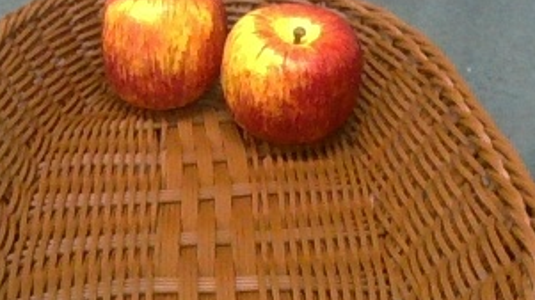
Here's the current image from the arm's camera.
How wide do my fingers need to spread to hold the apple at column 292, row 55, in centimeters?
6.6
